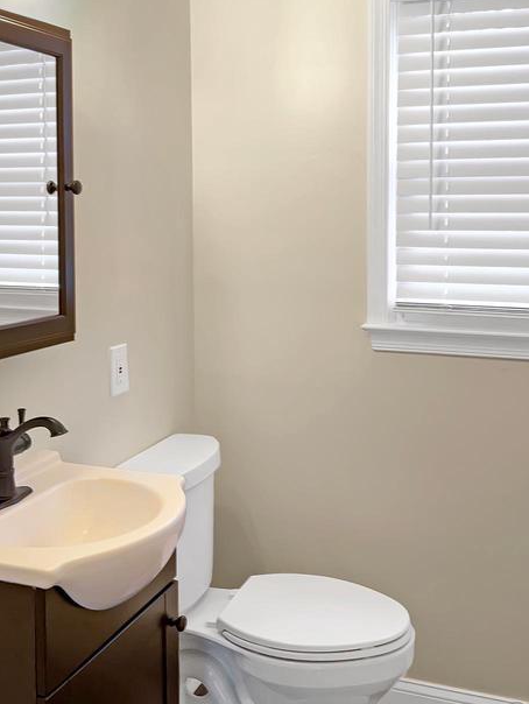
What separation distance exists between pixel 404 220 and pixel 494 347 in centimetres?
43

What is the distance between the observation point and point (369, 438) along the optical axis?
2.63m

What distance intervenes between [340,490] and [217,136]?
110cm

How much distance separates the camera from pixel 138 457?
241cm

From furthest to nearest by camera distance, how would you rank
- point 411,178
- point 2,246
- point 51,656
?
point 411,178 > point 2,246 > point 51,656

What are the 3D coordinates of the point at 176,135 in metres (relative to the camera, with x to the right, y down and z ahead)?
(-0.25, -0.62, 2.62)

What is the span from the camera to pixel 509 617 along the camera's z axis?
2.53 metres

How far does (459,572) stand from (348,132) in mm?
1277

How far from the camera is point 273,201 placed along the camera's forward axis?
2.65 meters

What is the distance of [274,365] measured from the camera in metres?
2.71

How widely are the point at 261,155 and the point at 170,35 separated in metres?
0.41

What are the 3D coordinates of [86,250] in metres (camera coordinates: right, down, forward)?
(-0.42, -0.24, 2.19)

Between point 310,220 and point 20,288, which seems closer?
point 20,288

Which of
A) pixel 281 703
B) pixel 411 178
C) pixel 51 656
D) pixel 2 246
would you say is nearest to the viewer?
pixel 51 656

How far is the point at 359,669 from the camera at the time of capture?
205cm

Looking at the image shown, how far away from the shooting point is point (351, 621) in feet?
7.07

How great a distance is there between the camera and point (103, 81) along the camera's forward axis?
2.23 m

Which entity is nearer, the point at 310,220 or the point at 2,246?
the point at 2,246

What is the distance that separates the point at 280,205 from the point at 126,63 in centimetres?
59

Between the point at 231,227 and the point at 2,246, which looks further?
the point at 231,227

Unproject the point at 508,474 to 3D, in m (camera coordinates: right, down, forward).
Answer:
(0.67, 0.34, 2.50)

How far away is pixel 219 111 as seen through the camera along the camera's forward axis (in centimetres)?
268

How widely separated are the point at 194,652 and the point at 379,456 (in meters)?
0.76
